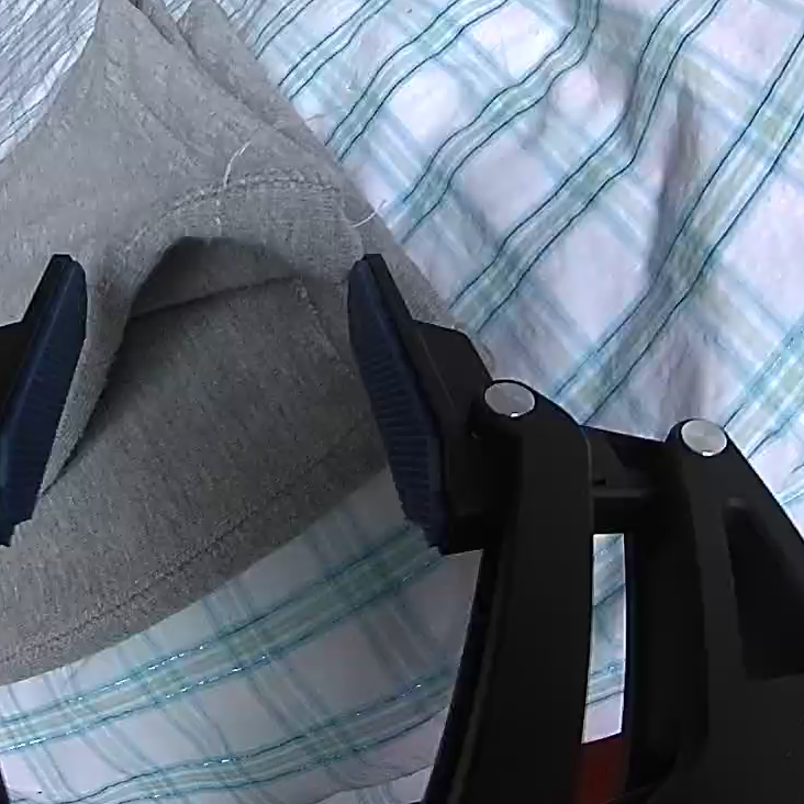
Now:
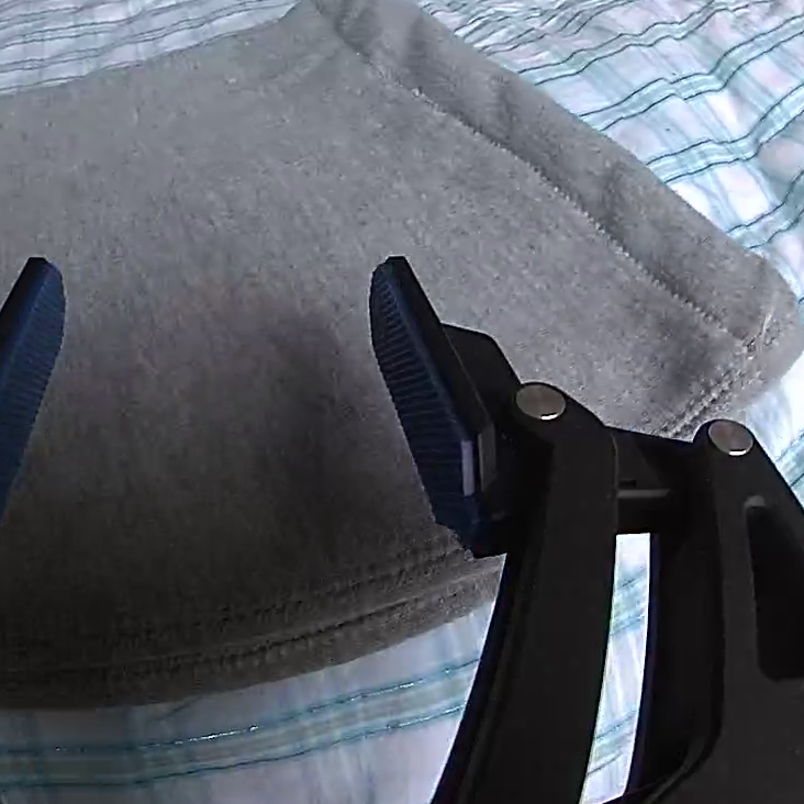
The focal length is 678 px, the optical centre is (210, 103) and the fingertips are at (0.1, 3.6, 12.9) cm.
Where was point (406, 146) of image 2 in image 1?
[131, 150]
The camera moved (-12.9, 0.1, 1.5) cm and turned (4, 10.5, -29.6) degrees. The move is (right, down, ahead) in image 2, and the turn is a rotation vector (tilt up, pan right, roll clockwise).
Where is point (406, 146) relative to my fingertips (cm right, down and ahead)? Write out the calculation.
Same point in image 1: (131, 150)
Lens distortion: small
Without the rotation = (131, 150) rotated by (-4, -10.5, 29.6) degrees = (-20, 119)
Disparity in x = -20 - 406 = -426 px
Pixels from centre = -20 - 210 = -230 px
Depth = (focal length * move right - pixels from centre * move ahead) / disparity = (678 * (-12.9) - (-230) * 1.5) / (-426) = (-8746.2 - (-345)) / (-426) = -8401.2 / (-426) = 19.7 cm
Right of the camera: about 5.9 cm
Down from the camera: about 1.3 cm
From the fingertips = (right, down, depth) - fingertips = (5.9, 1.3, 19.7) - (0.1, 3.6, 12.9) = (5.8, -2.3, 6.8) cm
Would the fingertips close on that exact spot? no
